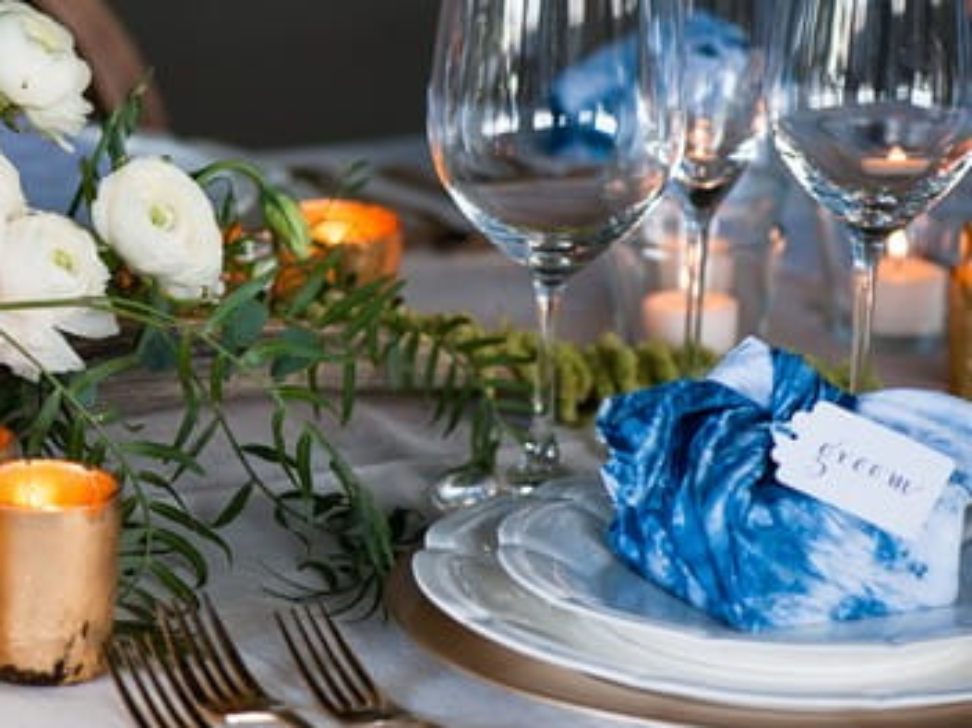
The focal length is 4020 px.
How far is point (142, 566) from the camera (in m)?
1.432
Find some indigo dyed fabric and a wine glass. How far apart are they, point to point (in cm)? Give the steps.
Indigo dyed fabric: pixel (762, 521), depth ≈ 137.0 cm
Wine glass: pixel (558, 95), depth ≈ 145.6 cm
Gap across the image ≈ 16.2 cm
Depth gap = 145.6 - 137.0 = 8.6 cm
Straight-line distance = sqrt(gap across the image^2 + depth gap^2) = sqrt(16.2^2 + 8.6^2) = 18.3 cm
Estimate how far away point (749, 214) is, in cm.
182.9
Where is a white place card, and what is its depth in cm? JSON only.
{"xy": [862, 469], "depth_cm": 137.6}
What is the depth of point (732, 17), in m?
1.707
